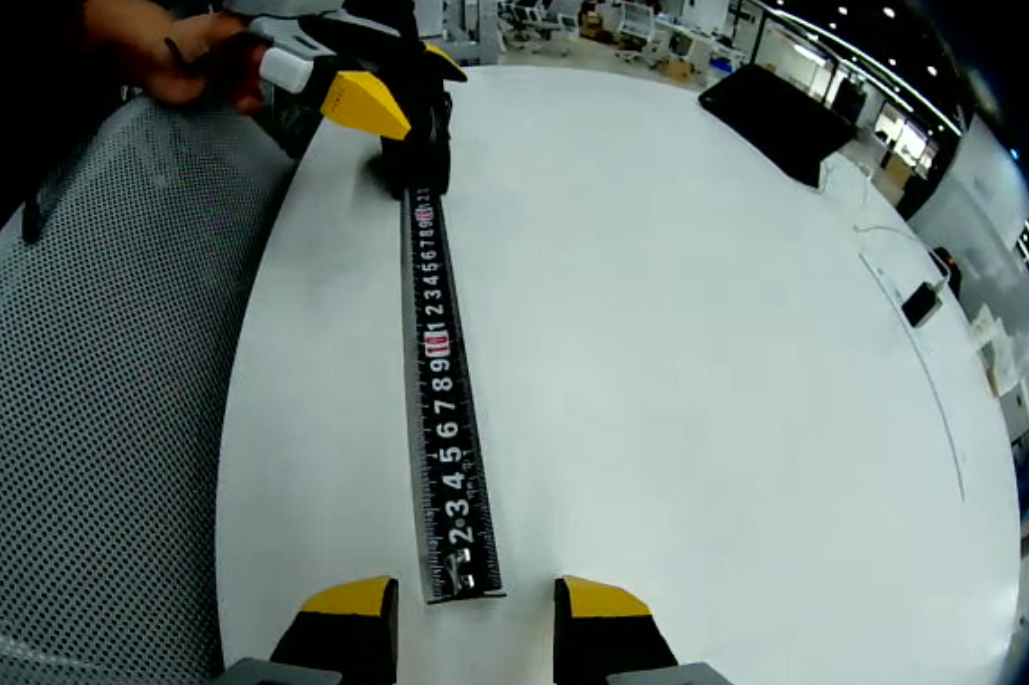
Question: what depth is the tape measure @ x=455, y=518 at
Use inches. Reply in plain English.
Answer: The camera sees the tape measure @ x=455, y=518 at a depth of 5.2 inches.

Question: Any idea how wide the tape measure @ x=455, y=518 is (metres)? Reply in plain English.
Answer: To fit around the tape measure @ x=455, y=518, the fingers should spread 0.026 metres.

